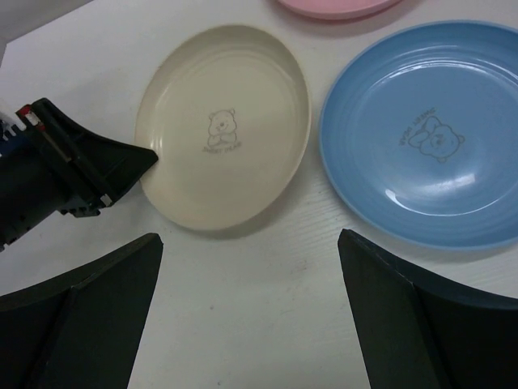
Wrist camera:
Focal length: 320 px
**Question:** Someone sharing the camera's viewpoint is told to glance toward the bear drawing at [435, 139]. With 12 o'clock straight ahead, should they glance nearer 9 o'clock or 3 o'clock?
**Answer:** 3 o'clock

**Question:** Moving the bear drawing at [435, 139] which way, right or left, would make it more off-centre in the picture?
**Answer:** right

